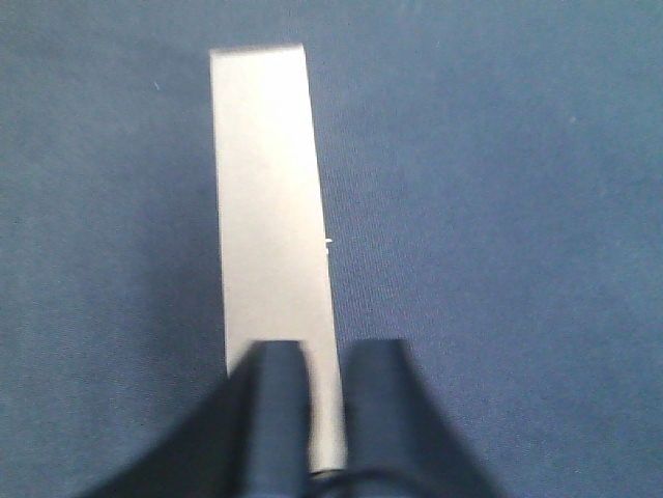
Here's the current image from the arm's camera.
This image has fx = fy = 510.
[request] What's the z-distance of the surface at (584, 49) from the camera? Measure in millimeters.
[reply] I'd estimate 492 mm.
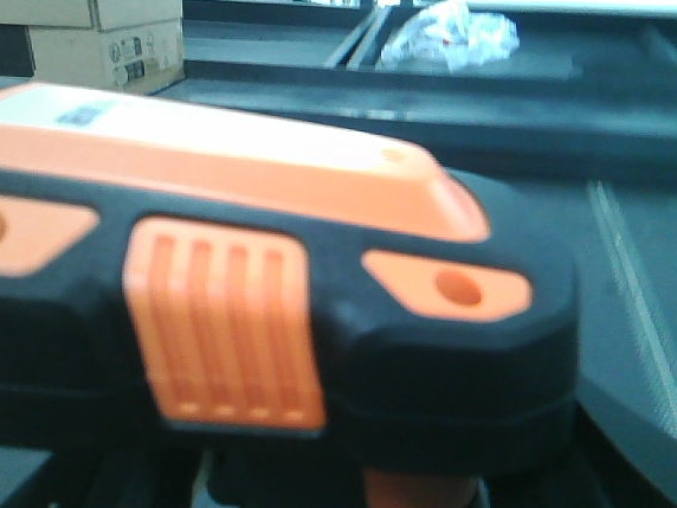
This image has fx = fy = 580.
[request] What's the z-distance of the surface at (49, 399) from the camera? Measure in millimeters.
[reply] I'd estimate 65 mm.
